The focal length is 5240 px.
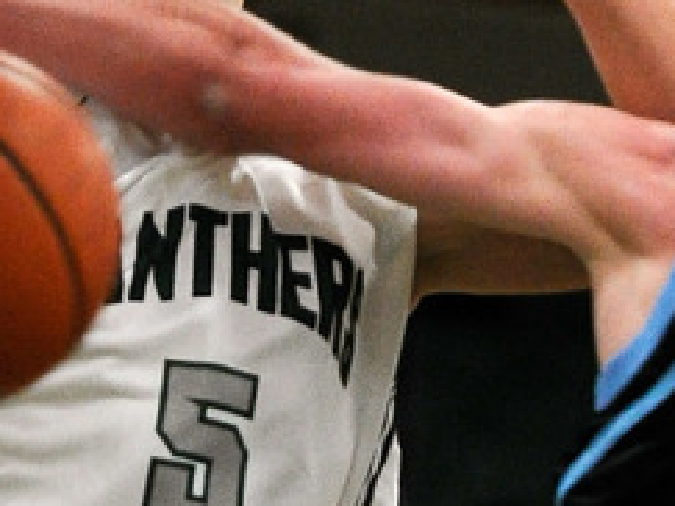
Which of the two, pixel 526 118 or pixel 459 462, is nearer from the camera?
pixel 526 118

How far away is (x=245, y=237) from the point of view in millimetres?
6120

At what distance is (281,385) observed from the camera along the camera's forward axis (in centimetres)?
602

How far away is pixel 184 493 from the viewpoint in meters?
5.91

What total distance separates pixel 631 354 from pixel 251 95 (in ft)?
1.68

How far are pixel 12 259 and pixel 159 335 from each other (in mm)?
655

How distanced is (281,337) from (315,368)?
0.23ft

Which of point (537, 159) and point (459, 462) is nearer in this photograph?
point (537, 159)

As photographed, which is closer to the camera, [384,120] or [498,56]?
[384,120]

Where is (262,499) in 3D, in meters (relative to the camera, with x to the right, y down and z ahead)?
(-0.09, 0.28, 5.97)

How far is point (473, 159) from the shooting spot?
539cm

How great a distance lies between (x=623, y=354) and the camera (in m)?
5.23

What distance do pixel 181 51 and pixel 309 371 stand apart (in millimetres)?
720

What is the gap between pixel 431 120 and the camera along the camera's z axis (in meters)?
5.42

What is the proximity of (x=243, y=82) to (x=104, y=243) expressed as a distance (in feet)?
0.74

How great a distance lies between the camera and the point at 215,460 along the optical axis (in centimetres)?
594

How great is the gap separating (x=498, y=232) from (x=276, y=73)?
859 mm

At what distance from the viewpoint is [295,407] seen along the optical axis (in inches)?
237

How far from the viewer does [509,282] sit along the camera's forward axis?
6.35 metres

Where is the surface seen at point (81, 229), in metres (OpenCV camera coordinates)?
(-0.26, -0.02, 5.43)

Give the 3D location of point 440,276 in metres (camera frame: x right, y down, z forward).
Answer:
(0.13, 0.03, 6.46)
